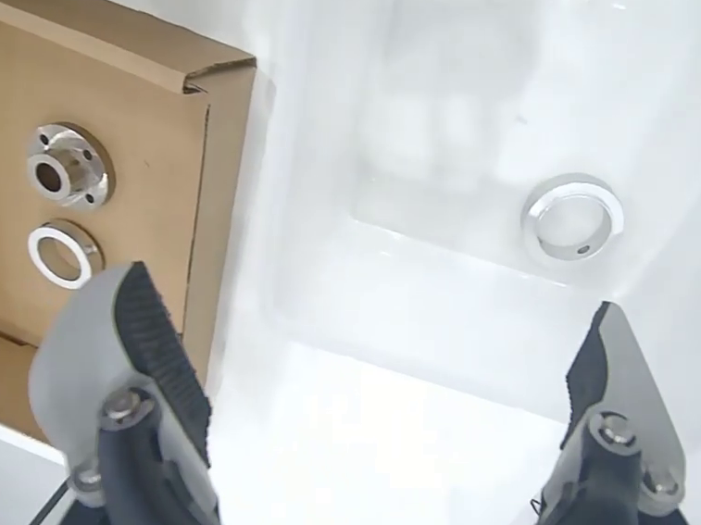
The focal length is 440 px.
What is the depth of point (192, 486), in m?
0.074
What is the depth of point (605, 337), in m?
0.106
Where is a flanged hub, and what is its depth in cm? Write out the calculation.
Position in the image: (68, 160)
Edges: (63, 207), (81, 128)
Size in the image = sqrt((81 - 63)^2 + (207 - 128)^2) = 81 px
Real size ≈ 4.9 cm
Distance = focal length * real size / size in the image = 440 * 4.9 / 81 = 26.6 cm
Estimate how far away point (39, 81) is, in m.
0.252
